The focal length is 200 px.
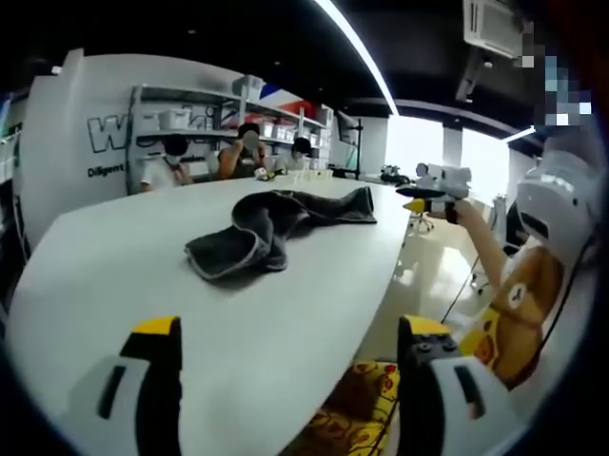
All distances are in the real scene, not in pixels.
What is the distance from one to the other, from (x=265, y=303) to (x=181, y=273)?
165mm

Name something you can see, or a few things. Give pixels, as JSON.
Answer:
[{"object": "dark grey towel", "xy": [257, 234]}, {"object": "white table", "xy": [105, 276]}]

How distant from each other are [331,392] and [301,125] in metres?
4.770

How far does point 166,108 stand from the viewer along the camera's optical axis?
76.84 inches

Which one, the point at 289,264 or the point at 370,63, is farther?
the point at 370,63

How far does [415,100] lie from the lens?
4.158 metres

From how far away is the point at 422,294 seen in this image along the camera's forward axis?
5.271 feet

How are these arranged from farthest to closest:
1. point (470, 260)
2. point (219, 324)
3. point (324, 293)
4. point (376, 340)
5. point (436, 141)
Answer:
point (436, 141), point (470, 260), point (376, 340), point (324, 293), point (219, 324)

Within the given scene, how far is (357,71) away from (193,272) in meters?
5.442

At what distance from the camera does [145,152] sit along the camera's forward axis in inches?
72.06

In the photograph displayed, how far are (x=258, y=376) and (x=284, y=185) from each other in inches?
51.47

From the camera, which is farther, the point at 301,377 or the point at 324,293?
the point at 324,293

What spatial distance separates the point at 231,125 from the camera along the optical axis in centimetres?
294.6

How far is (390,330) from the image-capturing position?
1.205 metres

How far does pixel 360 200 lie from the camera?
2.184 ft

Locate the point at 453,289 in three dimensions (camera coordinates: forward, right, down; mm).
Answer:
(1631, 1656, 669)

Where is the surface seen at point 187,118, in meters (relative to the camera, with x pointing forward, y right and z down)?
(2.034, -1.488, -1.442)

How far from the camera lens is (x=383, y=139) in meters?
5.535
